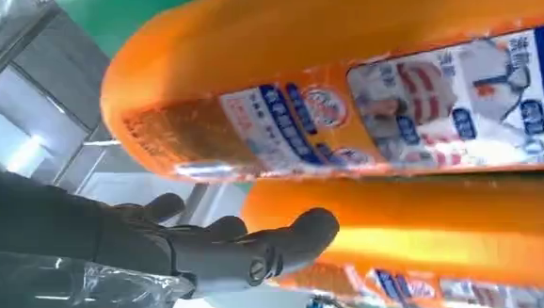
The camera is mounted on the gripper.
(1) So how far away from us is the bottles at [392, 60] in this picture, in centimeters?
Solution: 11.1 centimeters
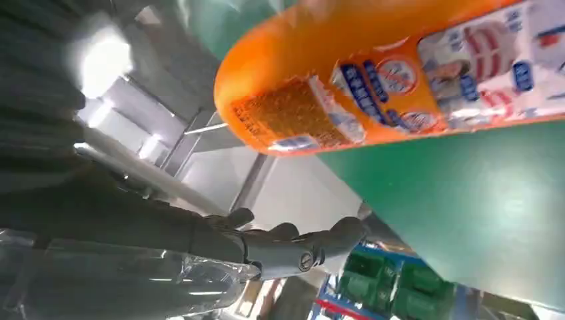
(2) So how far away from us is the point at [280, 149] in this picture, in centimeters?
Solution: 18.5 centimeters
